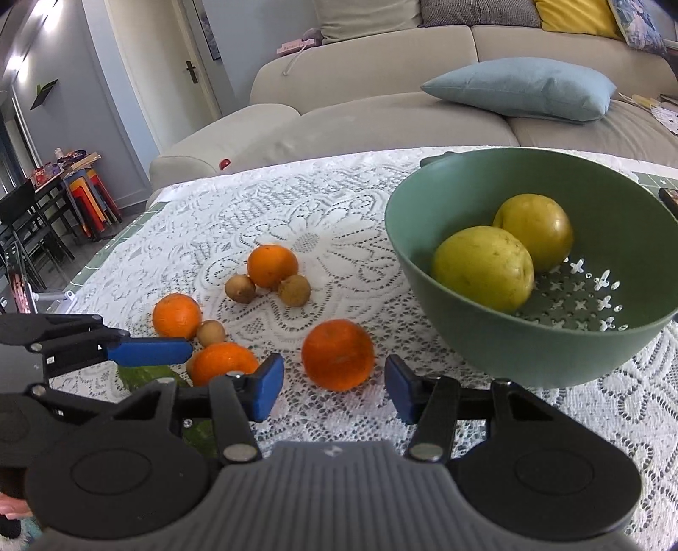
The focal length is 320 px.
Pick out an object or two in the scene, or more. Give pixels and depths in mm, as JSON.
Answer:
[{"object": "green bowl", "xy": [550, 347], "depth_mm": 97}]

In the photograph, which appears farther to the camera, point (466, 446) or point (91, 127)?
point (91, 127)

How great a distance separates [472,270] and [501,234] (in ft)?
0.104

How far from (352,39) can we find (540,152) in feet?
3.937

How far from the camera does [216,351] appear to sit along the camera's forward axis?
0.186m

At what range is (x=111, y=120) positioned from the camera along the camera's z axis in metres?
1.719

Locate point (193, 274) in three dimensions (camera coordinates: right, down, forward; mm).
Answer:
(-168, -13, 352)

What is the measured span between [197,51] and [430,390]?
3.313 meters

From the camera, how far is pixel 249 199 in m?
0.486

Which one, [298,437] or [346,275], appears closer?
[298,437]

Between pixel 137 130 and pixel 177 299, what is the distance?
2384 mm

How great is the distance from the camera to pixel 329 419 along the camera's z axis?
0.584 ft

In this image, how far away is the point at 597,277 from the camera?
0.187 metres

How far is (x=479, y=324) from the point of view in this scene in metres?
0.114

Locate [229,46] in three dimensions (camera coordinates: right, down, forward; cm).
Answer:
(-54.9, -125.4, 125.3)

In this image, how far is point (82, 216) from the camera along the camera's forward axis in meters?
2.065

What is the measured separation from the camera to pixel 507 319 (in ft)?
0.327

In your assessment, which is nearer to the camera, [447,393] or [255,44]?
[447,393]
